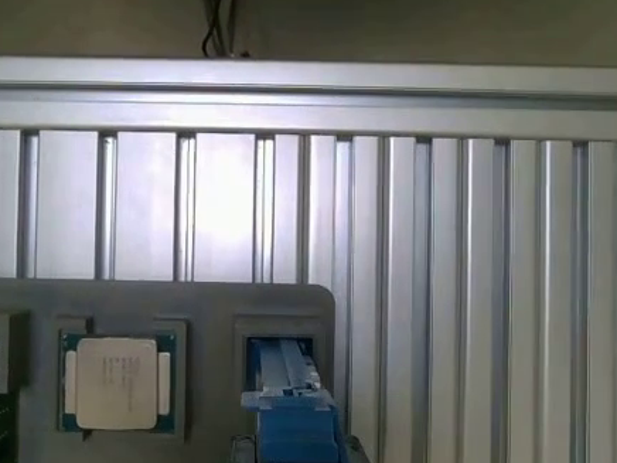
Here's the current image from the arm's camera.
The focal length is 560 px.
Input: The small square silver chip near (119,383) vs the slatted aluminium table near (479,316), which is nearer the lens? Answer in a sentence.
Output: Depth-wise, of the small square silver chip near (119,383) and the slatted aluminium table near (479,316), the nearer is the small square silver chip.
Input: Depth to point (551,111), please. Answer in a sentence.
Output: The camera's distance to point (551,111) comes out to 0.295 m.
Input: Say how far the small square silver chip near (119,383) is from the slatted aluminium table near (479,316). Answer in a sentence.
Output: Taking depth into account, the small square silver chip near (119,383) and the slatted aluminium table near (479,316) are 0.177 m apart.
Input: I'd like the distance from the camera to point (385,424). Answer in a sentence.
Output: The distance between the lens and point (385,424) is 0.279 m.
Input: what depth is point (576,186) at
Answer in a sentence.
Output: The camera is separated from point (576,186) by 0.298 m.
